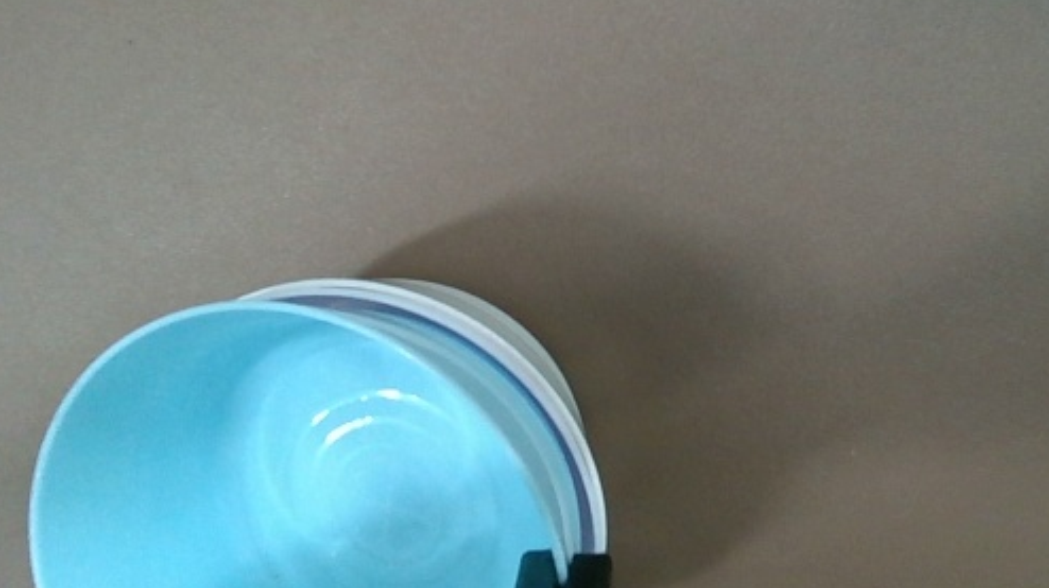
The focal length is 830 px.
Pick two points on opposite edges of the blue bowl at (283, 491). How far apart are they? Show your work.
Real span: about 10.4 cm
Opposite edges: (33, 567), (553, 435)
Span in the image = sqrt((553 - 33)^2 + (567 - 435)^2) = 536 px
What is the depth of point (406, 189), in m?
0.210
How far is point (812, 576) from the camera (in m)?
0.225
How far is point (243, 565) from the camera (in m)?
0.195
